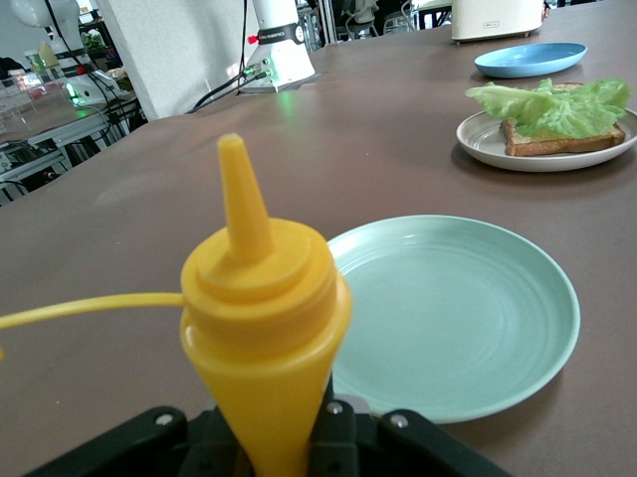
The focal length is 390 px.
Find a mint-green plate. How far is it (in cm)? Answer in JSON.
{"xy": [465, 320], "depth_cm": 26.7}
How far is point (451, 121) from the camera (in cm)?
60.9
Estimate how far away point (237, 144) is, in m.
0.077
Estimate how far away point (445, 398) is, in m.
0.215
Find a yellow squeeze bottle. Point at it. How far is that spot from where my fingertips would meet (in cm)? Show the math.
Where the fingertips would meet: pixel (295, 380), depth: about 16.4 cm
Yellow squeeze bottle: pixel (269, 305), depth: about 7.9 cm
Ahead = object depth - fingertip depth = 7.9 - 16.4 = -8.5 cm
Right of the fingertips: about 0.0 cm
Down from the fingertips: about -4.6 cm
Straight-line distance = sqrt(ahead^2 + right^2 + down^2) = sqrt((-8.5)^2 + 0.0^2 + (-4.6)^2) = 9.7 cm
